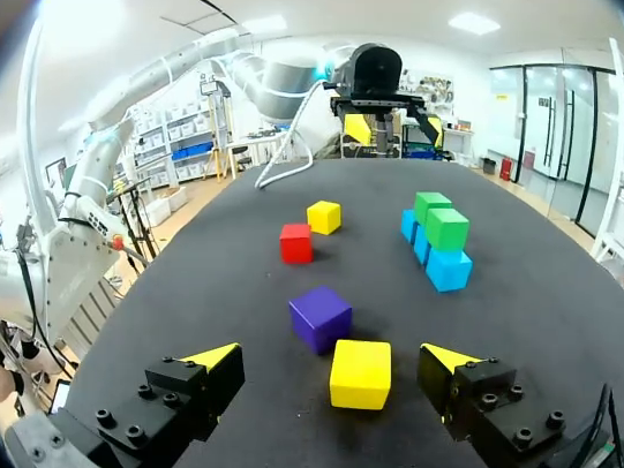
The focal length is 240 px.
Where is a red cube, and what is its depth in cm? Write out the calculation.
Pixel: (294, 236)
Endpoints: (294, 224), (298, 263)
Size in pixels = sqrt((298 - 294)^2 + (263 - 224)^2) = 39 px
True size: about 4.0 cm
Depth = focal length * true size / size in pixels = 240 * 4.0 / 39 = 24.6 cm
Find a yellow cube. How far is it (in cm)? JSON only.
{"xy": [361, 363], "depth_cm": 11.6}
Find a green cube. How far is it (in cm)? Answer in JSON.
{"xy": [445, 225], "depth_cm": 18.9}
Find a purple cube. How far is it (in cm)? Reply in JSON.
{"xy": [321, 314], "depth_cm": 14.7}
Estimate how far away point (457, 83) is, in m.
3.29
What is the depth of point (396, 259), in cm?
24.8
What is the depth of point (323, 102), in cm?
349.6
